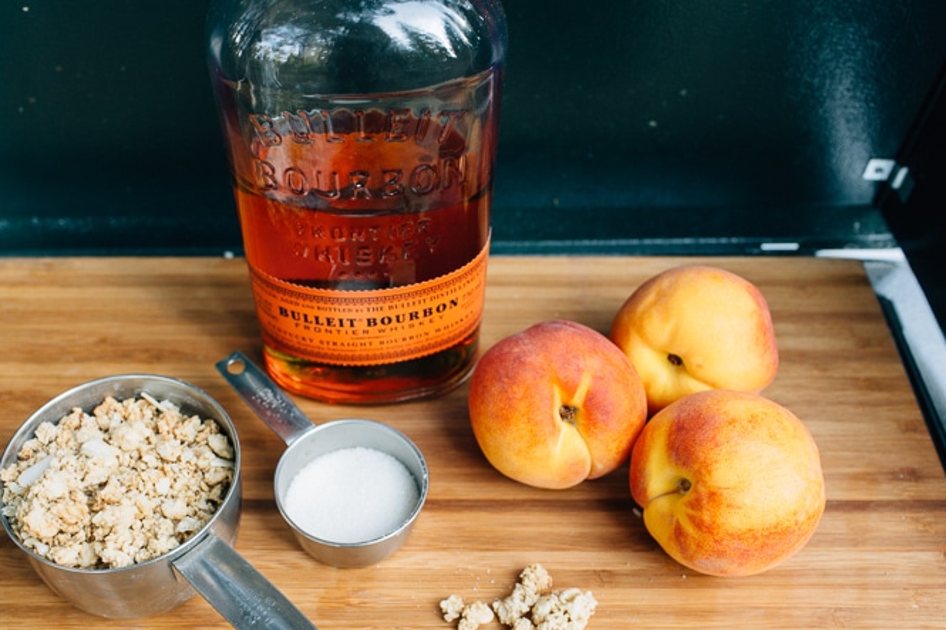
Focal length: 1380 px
estimated width of the peach at (727, 482): 0.073 metres
the orange bottle label at (370, 316) len: 0.091 metres
Distance (the stainless steel measuring cup at (188, 558), the orange bottle label at (370, 316)): 0.126 metres
